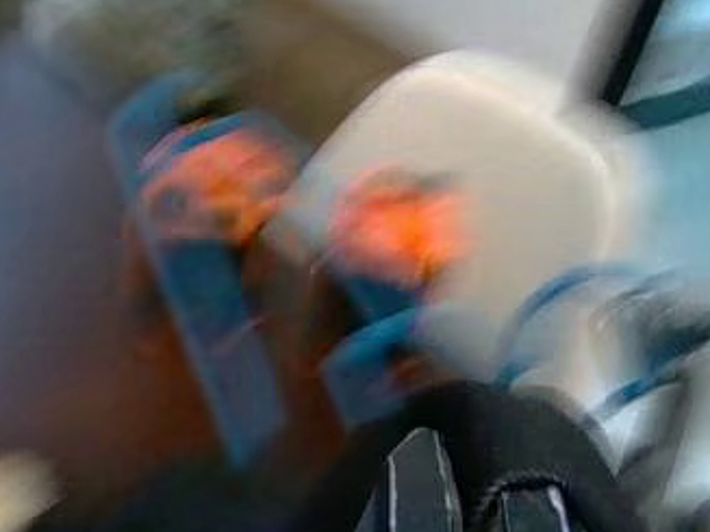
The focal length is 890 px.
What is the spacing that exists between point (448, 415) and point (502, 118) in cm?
73.5

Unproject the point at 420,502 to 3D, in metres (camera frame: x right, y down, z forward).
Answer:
(0.006, 0.023, 0.086)

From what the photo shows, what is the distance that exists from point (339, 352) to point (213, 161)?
13.4cm

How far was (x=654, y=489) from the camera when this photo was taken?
1.127 ft

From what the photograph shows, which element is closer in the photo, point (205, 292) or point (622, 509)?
point (622, 509)

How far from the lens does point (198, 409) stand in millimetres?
492

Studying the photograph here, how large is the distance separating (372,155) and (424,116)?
6.2cm

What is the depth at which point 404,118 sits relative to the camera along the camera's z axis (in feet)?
2.810

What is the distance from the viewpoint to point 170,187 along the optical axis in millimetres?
510

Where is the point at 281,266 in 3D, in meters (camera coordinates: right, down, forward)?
(-0.044, 0.000, 0.535)

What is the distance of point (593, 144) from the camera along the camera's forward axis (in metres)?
0.771

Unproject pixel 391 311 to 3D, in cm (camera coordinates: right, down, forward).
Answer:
(2.1, 2.6, 49.7)

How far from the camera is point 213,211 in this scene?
50.4 centimetres

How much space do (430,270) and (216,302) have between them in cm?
12.8

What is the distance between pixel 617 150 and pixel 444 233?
0.295 metres

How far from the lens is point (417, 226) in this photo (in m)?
0.528

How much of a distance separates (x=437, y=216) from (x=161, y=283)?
0.553 feet

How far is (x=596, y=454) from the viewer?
11.1 cm

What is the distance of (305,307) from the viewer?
0.517 metres
